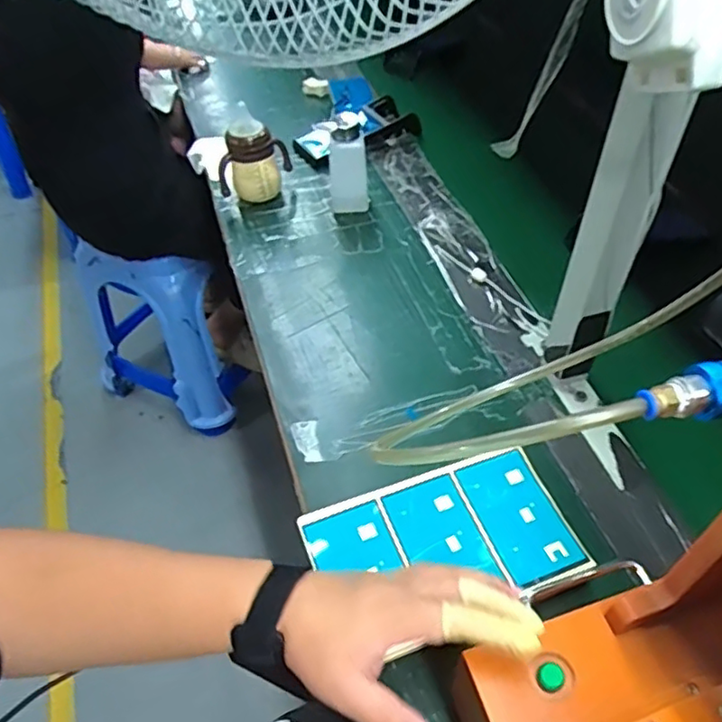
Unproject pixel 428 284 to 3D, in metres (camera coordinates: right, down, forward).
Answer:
(0.093, -0.102, 0.837)

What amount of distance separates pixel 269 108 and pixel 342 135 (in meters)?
0.443

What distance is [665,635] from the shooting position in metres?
0.387

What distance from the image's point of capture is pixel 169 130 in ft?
4.152

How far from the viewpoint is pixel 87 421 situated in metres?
1.665

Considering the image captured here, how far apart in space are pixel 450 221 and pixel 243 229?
31.2cm

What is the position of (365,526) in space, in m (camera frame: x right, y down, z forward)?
(0.004, 0.149, 0.543)

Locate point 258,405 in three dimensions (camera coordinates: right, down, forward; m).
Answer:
(-0.260, 0.118, 1.608)

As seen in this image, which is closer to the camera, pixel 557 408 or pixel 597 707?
pixel 597 707

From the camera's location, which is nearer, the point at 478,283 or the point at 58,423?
the point at 478,283

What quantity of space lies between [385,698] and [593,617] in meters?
0.155

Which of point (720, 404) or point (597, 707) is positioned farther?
point (597, 707)

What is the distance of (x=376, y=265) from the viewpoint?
2.895 ft

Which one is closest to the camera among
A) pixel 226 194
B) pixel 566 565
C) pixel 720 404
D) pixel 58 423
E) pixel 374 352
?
pixel 720 404

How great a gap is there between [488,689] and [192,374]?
1217 millimetres

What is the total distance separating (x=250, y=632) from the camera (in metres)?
0.387

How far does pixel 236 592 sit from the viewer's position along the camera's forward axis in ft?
1.286

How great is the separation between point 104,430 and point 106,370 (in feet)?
0.517

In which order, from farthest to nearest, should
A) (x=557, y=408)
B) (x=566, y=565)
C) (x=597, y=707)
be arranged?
(x=557, y=408) > (x=566, y=565) > (x=597, y=707)

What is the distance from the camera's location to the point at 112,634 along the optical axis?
38.6 centimetres

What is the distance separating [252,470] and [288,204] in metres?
0.816

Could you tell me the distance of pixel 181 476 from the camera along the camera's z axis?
160.7cm

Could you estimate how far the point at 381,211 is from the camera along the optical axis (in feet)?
3.161
